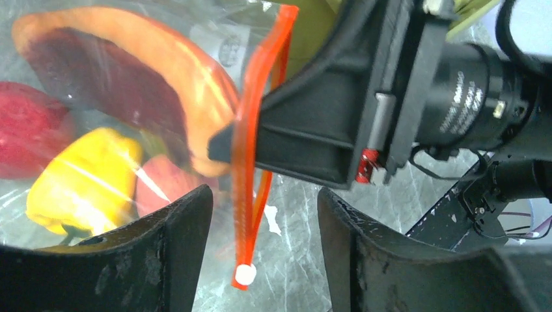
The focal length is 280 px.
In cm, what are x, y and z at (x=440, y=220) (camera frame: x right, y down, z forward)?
(23.9, 9.1, 40.3)

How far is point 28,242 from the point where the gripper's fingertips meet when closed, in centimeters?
22.3

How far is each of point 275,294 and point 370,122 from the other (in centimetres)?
23.8

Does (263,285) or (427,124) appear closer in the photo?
(427,124)

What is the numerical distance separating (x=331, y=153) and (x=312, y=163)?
0.038 feet

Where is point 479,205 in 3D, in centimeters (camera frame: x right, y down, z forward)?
(31.5, 7.3, 42.8)

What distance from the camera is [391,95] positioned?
0.127 meters

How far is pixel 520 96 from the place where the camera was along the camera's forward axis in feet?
0.441

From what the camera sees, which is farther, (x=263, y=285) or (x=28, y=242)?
(x=263, y=285)

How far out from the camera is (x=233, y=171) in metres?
0.153

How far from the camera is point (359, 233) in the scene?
85 millimetres

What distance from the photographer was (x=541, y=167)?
0.391m

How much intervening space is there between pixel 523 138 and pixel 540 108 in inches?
0.63

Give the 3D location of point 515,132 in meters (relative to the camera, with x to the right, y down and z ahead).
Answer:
(0.122, -0.013, 0.141)

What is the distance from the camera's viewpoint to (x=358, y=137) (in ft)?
0.430

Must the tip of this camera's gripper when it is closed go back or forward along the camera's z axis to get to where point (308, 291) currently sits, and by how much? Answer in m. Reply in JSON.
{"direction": "forward", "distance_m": 0.163}

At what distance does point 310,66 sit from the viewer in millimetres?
128

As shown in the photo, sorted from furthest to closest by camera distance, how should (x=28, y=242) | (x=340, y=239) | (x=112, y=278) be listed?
(x=28, y=242), (x=340, y=239), (x=112, y=278)

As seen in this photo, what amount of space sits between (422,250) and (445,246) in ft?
1.318

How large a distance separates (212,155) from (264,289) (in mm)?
199

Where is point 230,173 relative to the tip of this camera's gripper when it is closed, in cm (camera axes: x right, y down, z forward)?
(-1.9, -0.9, 0.6)

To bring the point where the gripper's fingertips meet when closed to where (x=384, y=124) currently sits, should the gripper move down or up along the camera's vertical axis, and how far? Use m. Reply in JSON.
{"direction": "up", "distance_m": 0.033}

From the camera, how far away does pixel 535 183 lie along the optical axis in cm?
39.9

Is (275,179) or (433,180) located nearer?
(275,179)

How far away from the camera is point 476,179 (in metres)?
0.437

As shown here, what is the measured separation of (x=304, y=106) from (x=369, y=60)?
1.42 inches

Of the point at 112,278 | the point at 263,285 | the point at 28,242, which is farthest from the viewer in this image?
the point at 263,285
